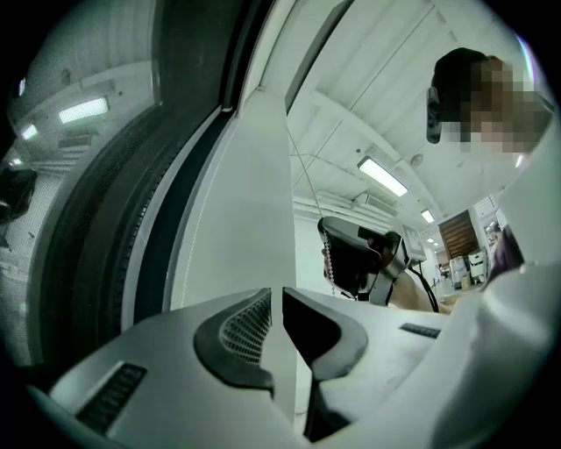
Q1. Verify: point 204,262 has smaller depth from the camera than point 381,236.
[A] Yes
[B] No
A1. B

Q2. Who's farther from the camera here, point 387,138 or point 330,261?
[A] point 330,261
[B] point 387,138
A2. B

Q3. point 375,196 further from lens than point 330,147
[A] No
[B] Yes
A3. B

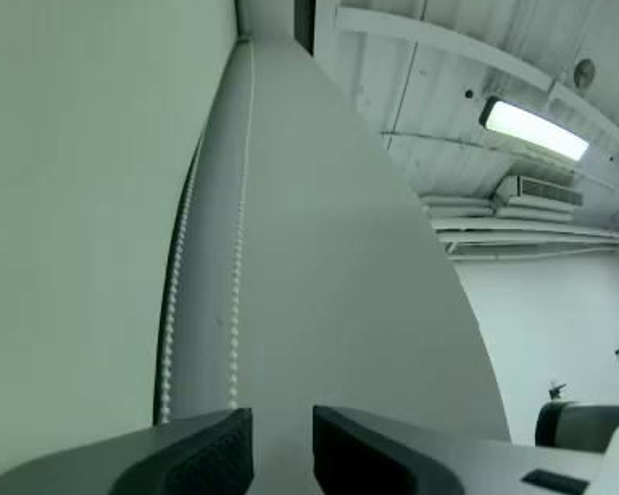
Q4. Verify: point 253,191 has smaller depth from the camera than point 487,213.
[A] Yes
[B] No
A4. A

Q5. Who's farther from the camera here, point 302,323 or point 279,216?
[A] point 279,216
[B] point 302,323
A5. A

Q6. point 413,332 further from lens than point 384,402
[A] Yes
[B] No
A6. A

